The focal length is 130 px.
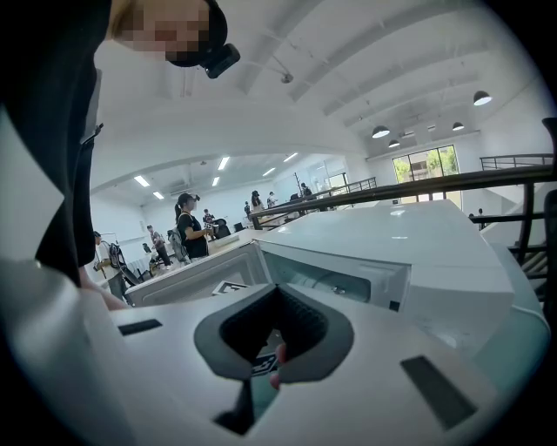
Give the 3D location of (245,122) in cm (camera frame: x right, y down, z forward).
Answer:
(-67.5, -203.1, 231.3)

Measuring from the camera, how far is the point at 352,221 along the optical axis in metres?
0.275

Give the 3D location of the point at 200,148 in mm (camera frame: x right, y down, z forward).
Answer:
(-1338, -1240, 1906)

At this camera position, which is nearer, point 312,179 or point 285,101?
point 285,101

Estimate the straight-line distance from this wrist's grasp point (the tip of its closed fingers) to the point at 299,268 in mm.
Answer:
364

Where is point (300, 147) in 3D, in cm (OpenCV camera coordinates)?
(55.8, -184.6, 306.0)

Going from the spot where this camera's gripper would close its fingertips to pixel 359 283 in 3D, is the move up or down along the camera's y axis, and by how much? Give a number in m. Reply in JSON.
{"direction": "down", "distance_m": 0.124}

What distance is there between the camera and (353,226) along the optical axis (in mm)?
239

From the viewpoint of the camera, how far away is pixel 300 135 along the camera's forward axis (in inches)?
120.28

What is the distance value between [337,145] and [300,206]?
3920mm

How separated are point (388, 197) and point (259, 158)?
4944mm

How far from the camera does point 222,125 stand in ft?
6.794

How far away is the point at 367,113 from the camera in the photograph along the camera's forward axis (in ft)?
10.725

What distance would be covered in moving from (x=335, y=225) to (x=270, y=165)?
203.56 inches

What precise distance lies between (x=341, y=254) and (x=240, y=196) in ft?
18.089

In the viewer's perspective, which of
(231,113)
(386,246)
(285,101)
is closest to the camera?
(386,246)

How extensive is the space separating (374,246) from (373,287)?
0.053 meters

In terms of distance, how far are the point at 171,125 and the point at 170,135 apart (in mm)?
217

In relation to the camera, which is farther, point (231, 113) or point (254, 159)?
point (254, 159)

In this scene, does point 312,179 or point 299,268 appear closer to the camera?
point 299,268

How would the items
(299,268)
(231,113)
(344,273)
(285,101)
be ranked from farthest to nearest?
(285,101)
(231,113)
(299,268)
(344,273)

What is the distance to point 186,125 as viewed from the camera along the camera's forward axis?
172.4 cm

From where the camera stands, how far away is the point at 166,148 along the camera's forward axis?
1593 millimetres

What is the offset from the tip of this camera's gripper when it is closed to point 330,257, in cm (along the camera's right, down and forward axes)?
(8.0, -0.1, 6.8)

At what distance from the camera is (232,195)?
5.207m

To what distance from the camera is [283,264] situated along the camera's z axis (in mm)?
395

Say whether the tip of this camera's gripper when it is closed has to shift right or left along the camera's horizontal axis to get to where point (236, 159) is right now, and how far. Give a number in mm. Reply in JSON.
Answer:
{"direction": "left", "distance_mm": 1638}
